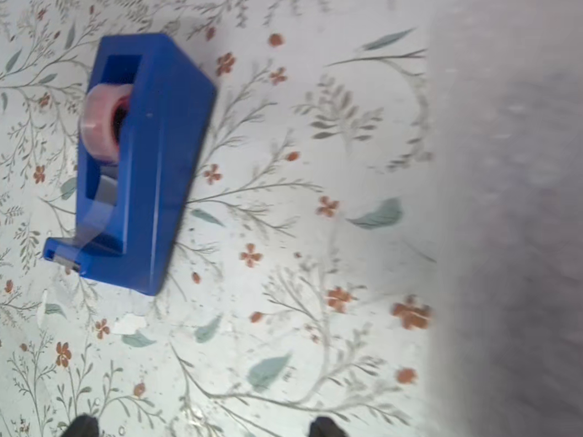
depth reading for the spot at (347,113) - 23.9 cm
the spot at (58,161) vs the spot at (375,330) nearer - the spot at (375,330)
the spot at (329,217) depth from viewpoint - 22.9 cm
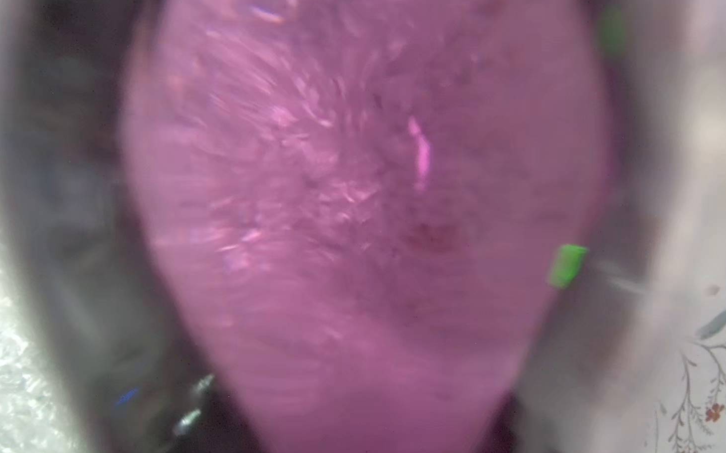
depth reading for the spot at (721,353) - 20.5 cm
the spot at (17,391) vs the spot at (690,208) nearer - the spot at (17,391)
the spot at (24,294) depth from viewpoint - 12.8 cm
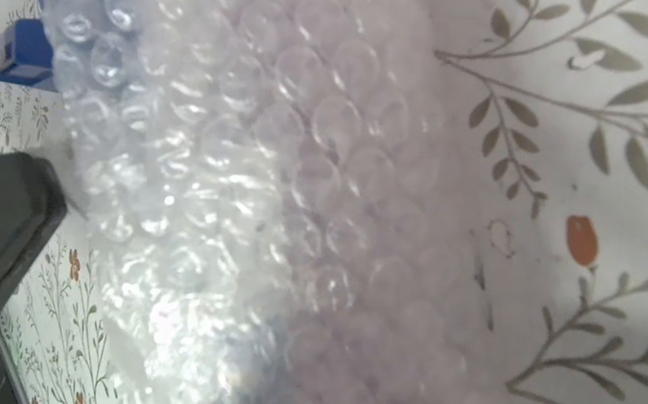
depth reading for the spot at (224,272) - 10.3 cm
the spot at (41,357) vs the spot at (443,67) nearer - the spot at (443,67)
the spot at (157,389) depth from viewpoint - 10.9 cm
